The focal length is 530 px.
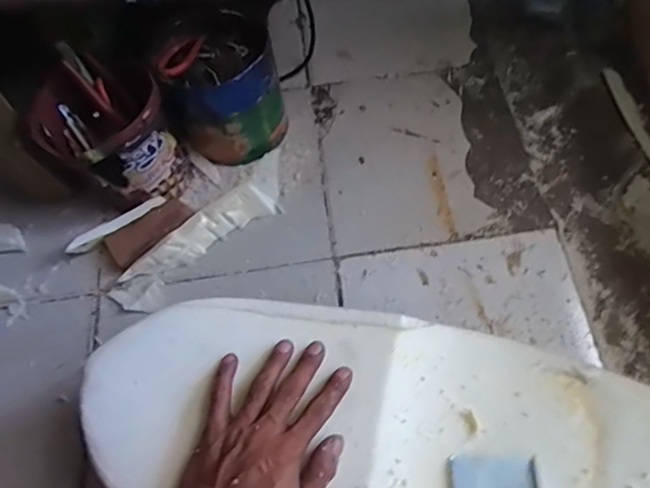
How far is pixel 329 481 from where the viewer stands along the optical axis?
1.439 ft

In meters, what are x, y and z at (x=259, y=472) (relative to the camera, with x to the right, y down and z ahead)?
(-0.050, 0.180, 0.425)

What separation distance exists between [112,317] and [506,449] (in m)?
0.477

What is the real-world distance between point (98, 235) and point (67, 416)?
8.66 inches

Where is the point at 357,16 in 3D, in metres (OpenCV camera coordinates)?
(0.055, -0.368, 0.860)

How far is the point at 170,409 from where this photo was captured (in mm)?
488

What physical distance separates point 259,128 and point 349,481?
17.80 inches

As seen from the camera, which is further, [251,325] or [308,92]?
[308,92]

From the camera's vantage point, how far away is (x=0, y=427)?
24.60 inches

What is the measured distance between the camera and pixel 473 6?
0.871m

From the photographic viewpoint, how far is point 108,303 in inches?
26.87

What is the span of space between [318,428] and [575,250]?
0.426 meters

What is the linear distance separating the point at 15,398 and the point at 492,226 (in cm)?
60.5

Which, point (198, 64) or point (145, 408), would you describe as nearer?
point (145, 408)

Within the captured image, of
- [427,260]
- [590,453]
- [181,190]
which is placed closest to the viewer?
[590,453]

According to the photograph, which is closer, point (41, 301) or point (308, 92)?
point (41, 301)

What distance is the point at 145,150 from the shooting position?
647 mm

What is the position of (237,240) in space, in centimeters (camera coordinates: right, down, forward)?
(-11.3, -0.4, 71.0)

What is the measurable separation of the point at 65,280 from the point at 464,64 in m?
0.643

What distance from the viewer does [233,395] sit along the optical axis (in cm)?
48.4

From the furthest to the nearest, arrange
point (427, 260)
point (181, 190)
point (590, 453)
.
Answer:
point (181, 190), point (427, 260), point (590, 453)

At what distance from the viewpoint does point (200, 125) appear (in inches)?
26.72

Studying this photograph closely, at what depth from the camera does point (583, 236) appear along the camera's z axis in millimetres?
684
